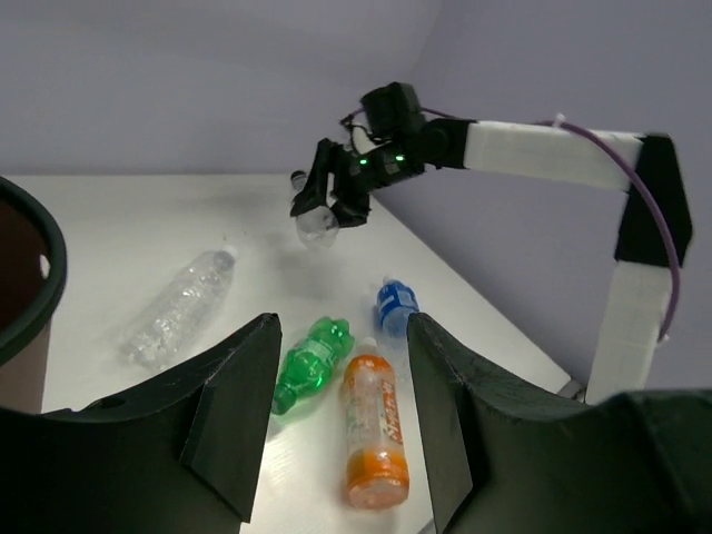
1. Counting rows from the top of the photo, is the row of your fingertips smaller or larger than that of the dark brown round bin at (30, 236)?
The row number is larger for the fingertips.
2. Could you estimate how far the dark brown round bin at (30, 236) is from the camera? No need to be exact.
Roughly 26 cm.
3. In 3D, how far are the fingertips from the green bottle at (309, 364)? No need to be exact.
Around 37 cm, I'd say.
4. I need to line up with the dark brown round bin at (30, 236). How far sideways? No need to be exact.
It's 19 cm to the left.
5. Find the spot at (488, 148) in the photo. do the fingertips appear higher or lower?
In the photo, the fingertips appear lower than the spot at (488, 148).
